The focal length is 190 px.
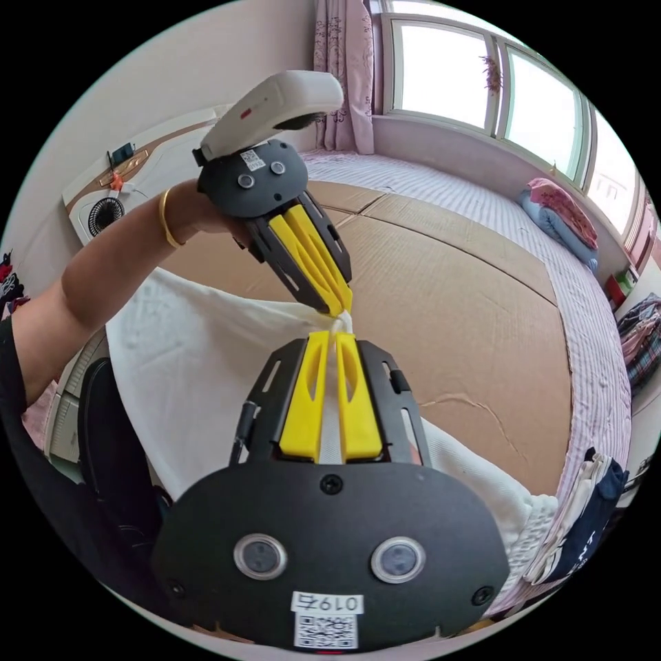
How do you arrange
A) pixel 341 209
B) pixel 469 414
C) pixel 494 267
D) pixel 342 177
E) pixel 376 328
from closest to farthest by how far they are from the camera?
pixel 469 414, pixel 376 328, pixel 494 267, pixel 341 209, pixel 342 177

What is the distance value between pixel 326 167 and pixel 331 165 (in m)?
0.106

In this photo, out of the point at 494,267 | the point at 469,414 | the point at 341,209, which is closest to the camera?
the point at 469,414

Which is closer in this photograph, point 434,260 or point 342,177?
point 434,260

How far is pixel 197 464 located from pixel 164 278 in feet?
2.070

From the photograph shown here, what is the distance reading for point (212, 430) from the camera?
0.306 m

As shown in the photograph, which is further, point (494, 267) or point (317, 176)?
point (317, 176)

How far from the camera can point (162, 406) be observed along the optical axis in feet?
1.078

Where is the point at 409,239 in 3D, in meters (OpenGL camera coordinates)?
(0.293, 0.344, -0.620)

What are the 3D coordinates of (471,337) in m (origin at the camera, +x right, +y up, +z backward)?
(0.339, -0.004, -0.386)

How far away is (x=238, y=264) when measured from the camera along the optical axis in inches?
23.26

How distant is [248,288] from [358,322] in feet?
1.067

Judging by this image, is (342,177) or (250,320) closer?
(250,320)

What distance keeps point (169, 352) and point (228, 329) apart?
186mm

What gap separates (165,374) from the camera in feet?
1.218

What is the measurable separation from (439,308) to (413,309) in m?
0.073

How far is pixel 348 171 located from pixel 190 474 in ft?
6.592

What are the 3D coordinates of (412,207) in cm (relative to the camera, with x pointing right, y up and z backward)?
(41.6, 63.2, -79.2)

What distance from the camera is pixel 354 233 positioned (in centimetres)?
65.4

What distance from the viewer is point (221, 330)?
1.394 ft

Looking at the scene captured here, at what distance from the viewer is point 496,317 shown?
16.25 inches

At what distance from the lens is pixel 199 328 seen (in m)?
0.435

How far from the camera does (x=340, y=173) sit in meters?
1.286
